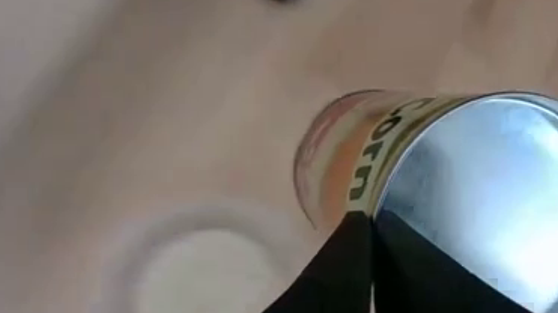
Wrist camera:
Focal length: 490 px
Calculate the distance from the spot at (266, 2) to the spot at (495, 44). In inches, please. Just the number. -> 8.5
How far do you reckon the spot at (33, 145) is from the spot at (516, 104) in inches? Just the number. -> 13.1
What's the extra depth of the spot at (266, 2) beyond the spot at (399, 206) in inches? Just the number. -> 11.0
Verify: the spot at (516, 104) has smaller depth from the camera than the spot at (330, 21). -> yes
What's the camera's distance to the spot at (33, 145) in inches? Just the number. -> 14.1
